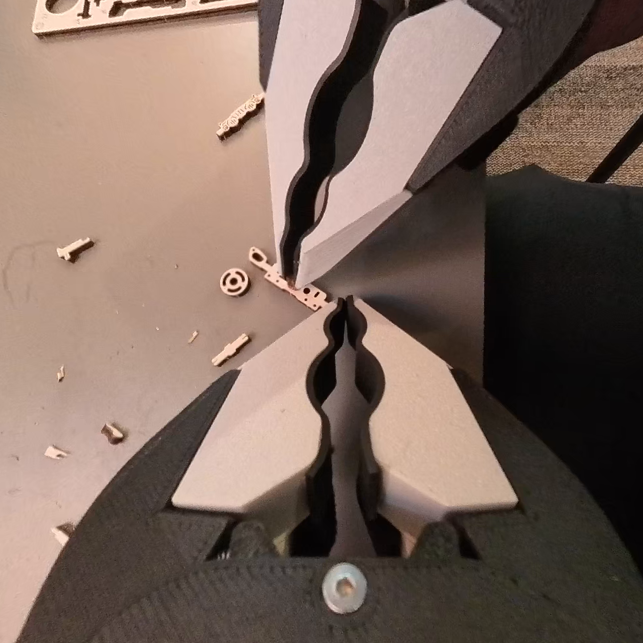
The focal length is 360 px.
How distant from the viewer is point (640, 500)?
0.117 meters

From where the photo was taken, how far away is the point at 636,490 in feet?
0.389

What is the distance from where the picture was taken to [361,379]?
108 mm

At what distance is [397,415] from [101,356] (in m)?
0.147

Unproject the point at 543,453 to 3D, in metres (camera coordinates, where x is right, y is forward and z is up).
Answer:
(0.045, 0.068, -0.027)

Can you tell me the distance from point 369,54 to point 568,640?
0.455 ft

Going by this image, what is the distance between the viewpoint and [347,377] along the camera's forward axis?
14.9 cm

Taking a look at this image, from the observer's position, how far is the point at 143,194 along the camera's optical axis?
192 mm

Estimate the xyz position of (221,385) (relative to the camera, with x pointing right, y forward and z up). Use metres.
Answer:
(-0.025, 0.091, -0.017)

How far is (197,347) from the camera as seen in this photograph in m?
0.164

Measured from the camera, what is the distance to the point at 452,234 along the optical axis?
0.159 meters

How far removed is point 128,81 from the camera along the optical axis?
0.215m

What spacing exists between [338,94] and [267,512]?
120 millimetres

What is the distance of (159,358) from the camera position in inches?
6.50

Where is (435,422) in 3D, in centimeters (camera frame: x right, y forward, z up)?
(2.6, 7.7, -2.3)
